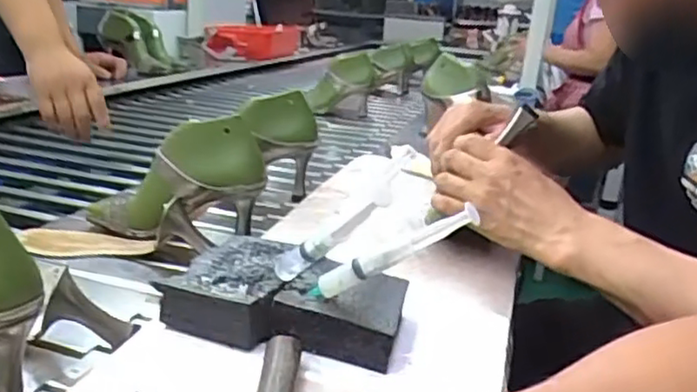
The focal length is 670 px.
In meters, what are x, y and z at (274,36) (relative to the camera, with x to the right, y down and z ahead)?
(-0.290, -0.614, 2.638)

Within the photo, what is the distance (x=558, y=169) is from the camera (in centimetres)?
94.0

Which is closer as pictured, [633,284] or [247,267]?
[247,267]

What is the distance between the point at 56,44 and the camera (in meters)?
1.012

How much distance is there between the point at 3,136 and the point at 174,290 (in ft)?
3.033

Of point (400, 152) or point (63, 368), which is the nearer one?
point (63, 368)

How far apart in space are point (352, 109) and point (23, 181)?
3.021ft

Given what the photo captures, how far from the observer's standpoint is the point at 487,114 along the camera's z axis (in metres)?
0.776

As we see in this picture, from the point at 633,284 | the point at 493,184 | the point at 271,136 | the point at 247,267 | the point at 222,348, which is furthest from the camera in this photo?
the point at 271,136

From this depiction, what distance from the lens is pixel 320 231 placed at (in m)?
0.707

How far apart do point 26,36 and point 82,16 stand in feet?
4.670

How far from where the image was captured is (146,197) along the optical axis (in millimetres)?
740

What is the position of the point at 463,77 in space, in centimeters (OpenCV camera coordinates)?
(21.5, -22.1, 129.1)

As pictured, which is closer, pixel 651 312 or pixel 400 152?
pixel 651 312

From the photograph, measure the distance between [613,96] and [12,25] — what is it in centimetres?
89.2

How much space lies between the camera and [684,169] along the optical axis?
70.6 centimetres

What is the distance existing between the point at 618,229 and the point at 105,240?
20.95 inches

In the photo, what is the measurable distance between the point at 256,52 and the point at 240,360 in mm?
2357

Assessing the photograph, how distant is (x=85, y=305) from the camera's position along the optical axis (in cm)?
52.1

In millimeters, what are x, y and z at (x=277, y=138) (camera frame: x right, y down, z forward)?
(-99, -79, 942)

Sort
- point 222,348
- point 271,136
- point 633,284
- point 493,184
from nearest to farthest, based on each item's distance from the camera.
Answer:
point 222,348
point 633,284
point 493,184
point 271,136

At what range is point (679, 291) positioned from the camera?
56.7cm

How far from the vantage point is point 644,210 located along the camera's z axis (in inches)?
30.59
